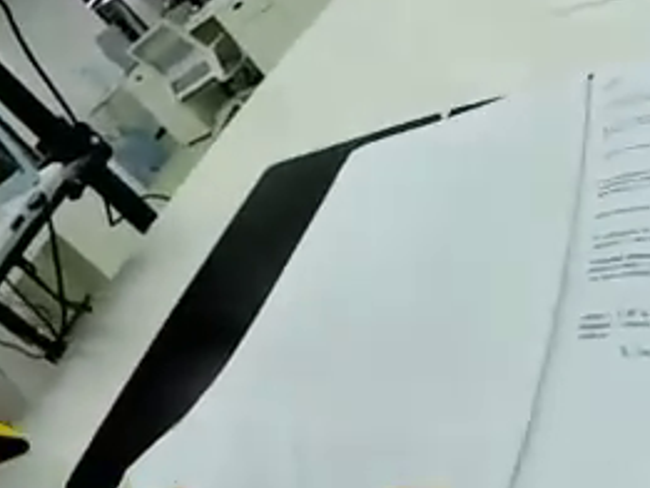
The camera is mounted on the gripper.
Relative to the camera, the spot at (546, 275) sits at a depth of 0.19 metres.
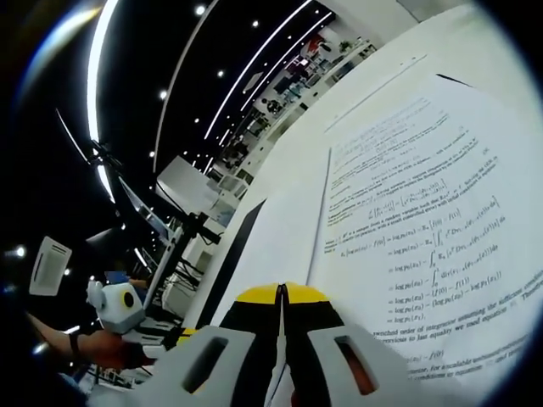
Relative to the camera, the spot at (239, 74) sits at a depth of 3.96 metres.
